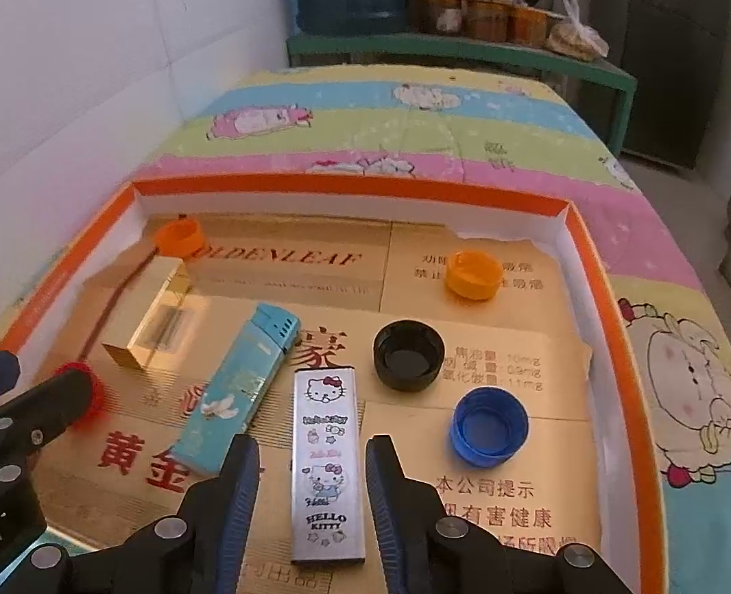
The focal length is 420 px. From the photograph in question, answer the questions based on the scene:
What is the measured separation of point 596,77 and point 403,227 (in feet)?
2.813

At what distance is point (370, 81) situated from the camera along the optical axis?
54.1 cm

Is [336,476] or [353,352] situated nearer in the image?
[336,476]

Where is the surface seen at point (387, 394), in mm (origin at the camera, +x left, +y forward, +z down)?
(-10, 176, 41)

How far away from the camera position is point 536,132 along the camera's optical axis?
1.368 feet

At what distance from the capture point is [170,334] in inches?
7.71

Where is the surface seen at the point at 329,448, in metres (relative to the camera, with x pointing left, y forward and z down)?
(0.012, 0.146, 0.055)

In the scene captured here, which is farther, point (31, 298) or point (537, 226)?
point (537, 226)

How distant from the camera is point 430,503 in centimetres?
8.7

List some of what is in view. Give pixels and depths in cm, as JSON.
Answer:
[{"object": "white lighter", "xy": [328, 463], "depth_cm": 14.2}]

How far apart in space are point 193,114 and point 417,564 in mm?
563

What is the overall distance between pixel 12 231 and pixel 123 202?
0.098m

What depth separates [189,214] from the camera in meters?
0.281

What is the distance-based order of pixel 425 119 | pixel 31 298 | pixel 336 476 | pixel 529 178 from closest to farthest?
pixel 336 476 < pixel 31 298 < pixel 529 178 < pixel 425 119

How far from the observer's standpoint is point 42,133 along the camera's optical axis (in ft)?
0.818

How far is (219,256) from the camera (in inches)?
9.70

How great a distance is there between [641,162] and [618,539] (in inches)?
84.92

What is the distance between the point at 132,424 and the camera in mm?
162
